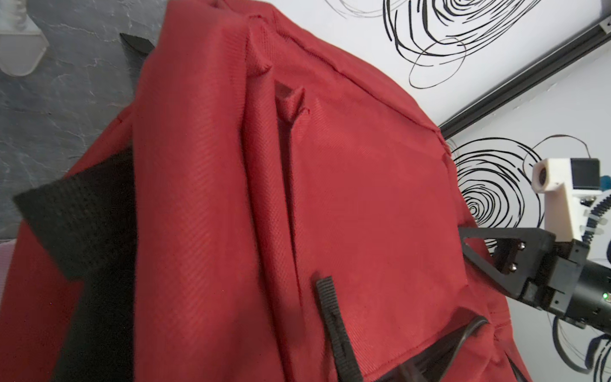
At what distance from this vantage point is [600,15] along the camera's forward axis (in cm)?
57.2

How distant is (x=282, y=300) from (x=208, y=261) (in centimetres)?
3.5

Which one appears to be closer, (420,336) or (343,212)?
(343,212)

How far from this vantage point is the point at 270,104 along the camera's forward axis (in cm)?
11.8

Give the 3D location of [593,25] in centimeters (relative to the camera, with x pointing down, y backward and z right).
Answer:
(-31.8, -59.6, 59.6)

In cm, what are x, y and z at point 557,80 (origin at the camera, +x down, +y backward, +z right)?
(-23.1, -64.4, 57.0)

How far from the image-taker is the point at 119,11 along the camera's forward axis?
0.954 ft

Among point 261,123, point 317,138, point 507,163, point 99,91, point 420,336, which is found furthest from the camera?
point 507,163

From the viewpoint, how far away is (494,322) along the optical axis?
25.7cm

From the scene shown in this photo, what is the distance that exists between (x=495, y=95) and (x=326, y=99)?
73.1 cm

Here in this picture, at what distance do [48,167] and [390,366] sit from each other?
0.25 metres

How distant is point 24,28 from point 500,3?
64.9cm

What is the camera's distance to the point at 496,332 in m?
0.25

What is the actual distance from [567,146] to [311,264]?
76.0 centimetres

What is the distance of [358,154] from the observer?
181 millimetres

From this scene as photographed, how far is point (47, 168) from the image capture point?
198mm

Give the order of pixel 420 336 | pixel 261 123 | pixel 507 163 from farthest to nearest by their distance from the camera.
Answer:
1. pixel 507 163
2. pixel 420 336
3. pixel 261 123

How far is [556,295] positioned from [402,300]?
17.0 cm

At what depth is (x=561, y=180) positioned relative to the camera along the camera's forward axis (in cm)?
27.4

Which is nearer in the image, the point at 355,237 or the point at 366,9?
the point at 355,237

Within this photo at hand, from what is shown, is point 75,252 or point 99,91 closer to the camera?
point 75,252

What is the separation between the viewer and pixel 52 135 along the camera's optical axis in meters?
0.21

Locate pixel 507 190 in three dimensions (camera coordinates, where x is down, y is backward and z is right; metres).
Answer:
(0.001, -0.687, 0.497)
